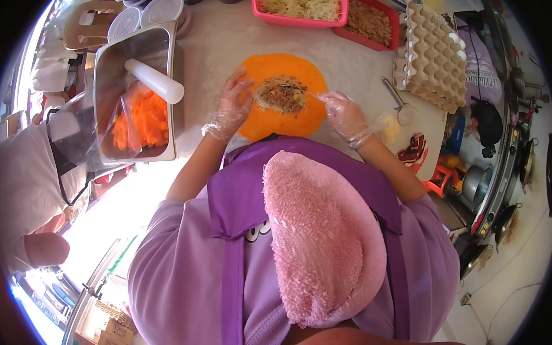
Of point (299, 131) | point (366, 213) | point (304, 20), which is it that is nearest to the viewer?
point (366, 213)

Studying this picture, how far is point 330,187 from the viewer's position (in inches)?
5.86

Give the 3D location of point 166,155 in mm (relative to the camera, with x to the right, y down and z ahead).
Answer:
(-240, -38, 357)

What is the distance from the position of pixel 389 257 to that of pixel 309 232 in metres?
0.10

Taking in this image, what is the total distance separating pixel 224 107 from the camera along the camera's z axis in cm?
35.7

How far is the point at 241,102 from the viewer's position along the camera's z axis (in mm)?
373

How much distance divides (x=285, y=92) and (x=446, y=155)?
158.8 cm

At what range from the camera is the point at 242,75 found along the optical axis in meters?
0.36

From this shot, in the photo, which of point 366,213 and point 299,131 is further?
point 299,131

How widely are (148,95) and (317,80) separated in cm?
42.6

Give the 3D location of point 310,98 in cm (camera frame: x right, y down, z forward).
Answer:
(9.3, -20.0, 46.5)

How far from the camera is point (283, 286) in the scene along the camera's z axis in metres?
0.09

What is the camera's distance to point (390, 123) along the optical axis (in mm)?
455

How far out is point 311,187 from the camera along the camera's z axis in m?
0.14

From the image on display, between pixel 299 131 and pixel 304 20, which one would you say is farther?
pixel 299 131

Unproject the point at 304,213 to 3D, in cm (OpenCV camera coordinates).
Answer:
(1.9, 2.7, 11.9)

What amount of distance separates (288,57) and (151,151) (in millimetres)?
438

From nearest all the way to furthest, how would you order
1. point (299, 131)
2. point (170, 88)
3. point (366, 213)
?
point (366, 213)
point (170, 88)
point (299, 131)

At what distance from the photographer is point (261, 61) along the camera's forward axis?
0.41 metres

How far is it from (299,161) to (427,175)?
72.4 cm

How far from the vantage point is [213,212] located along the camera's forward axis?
0.18m

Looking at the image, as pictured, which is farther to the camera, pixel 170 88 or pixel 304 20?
pixel 304 20

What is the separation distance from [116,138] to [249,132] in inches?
14.39
